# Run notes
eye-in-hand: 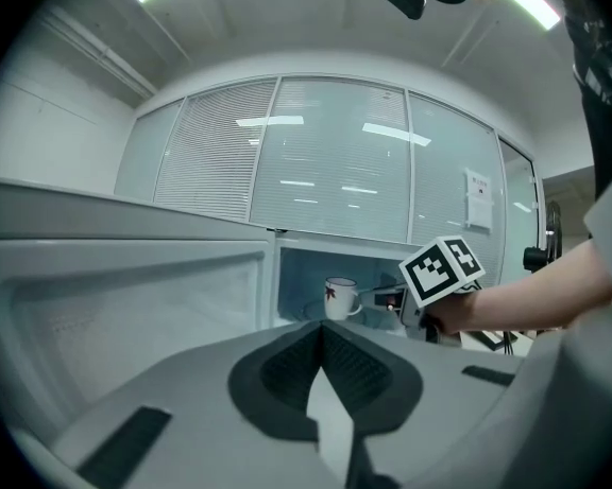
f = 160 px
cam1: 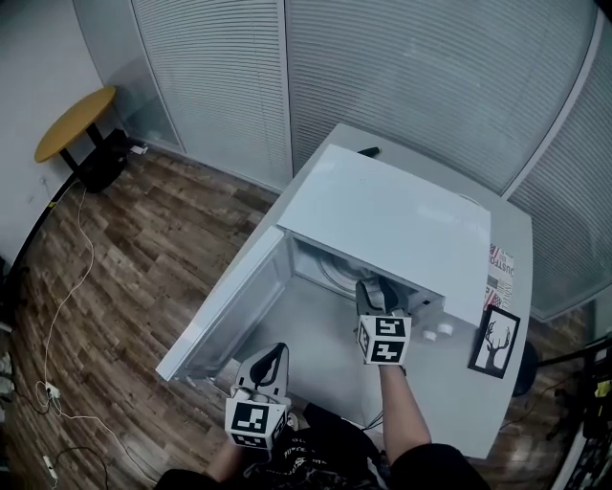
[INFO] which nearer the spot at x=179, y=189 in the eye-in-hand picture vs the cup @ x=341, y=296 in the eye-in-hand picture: The cup @ x=341, y=296 in the eye-in-hand picture.
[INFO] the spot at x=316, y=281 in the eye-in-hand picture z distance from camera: 51.3 centimetres.
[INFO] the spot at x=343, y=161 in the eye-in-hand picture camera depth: 97.0 centimetres.
